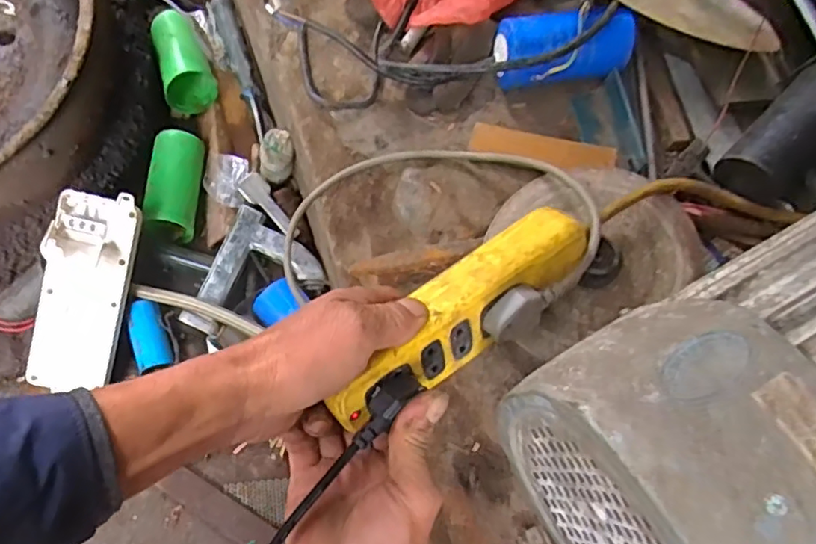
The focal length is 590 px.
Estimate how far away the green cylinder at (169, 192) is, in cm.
63.5
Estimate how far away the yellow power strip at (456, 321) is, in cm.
35.9
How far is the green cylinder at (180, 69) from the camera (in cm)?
66.5
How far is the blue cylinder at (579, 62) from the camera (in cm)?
45.9
